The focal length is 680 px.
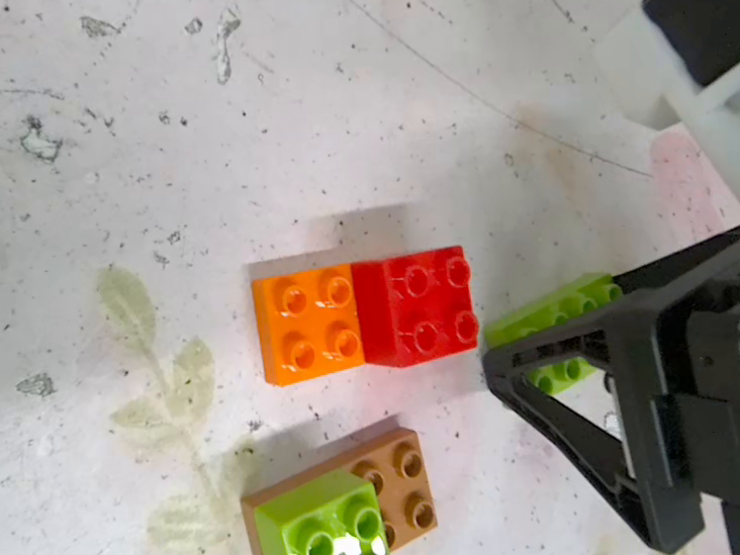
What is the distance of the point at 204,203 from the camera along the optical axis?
8.19 inches

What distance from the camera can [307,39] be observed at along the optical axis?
0.759ft

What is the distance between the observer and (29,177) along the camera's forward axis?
17.8 centimetres

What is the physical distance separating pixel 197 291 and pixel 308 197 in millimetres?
50

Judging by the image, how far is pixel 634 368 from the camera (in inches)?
7.63

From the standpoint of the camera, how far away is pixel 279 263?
0.222m

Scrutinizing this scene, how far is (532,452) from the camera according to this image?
28.2 cm

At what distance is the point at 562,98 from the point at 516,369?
117 mm

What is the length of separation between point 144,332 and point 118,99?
0.066 meters

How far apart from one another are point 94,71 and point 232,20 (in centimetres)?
5.0

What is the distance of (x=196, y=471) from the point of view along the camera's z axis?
0.204 m

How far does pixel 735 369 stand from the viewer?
0.178 m

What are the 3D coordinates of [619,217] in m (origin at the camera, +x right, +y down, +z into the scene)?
(0.104, -0.025, 0.317)

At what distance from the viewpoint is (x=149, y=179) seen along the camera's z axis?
0.198 meters

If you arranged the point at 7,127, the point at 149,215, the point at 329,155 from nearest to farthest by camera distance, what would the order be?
1. the point at 7,127
2. the point at 149,215
3. the point at 329,155

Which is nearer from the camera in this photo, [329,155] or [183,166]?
[183,166]

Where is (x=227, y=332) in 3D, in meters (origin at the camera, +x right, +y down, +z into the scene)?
(-0.046, 0.016, 0.211)

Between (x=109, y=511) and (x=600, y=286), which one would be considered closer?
(x=109, y=511)

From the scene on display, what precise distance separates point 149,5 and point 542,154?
16.8cm

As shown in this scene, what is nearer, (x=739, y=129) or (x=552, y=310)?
(x=739, y=129)

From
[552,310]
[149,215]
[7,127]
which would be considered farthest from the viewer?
[552,310]

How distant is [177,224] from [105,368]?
0.046 meters

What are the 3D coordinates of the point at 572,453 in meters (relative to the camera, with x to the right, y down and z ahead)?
(0.063, 0.053, 0.238)
